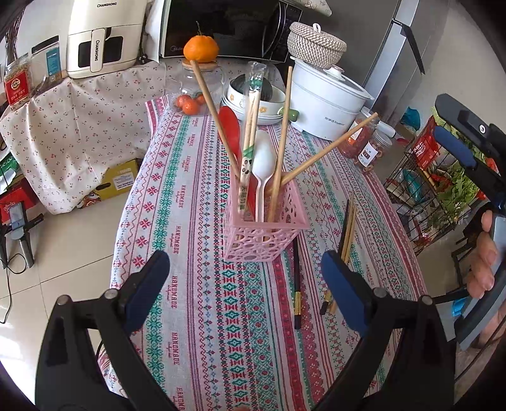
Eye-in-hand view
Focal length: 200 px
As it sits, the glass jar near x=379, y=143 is 11.6cm tall.
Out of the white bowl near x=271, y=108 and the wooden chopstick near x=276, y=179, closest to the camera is the wooden chopstick.
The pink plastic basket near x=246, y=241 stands 9.7cm high.
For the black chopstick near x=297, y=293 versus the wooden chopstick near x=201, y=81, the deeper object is the black chopstick.
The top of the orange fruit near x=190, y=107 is 3.4cm above the table.
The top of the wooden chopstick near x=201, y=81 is 18.5cm above the table.
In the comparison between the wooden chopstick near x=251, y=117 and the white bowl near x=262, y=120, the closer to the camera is the wooden chopstick.
